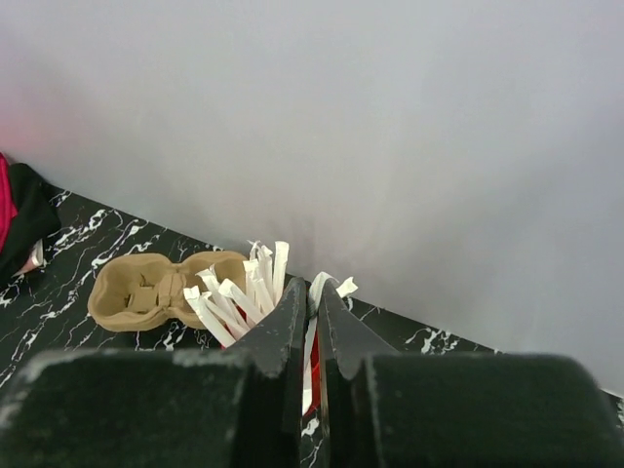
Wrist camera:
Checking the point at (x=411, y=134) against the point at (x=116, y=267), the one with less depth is the point at (x=411, y=134).
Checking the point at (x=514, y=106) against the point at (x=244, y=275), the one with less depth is the point at (x=514, y=106).
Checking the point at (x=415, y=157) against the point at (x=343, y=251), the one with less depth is the point at (x=415, y=157).
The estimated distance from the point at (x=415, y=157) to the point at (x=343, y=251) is 18.7 centimeters.
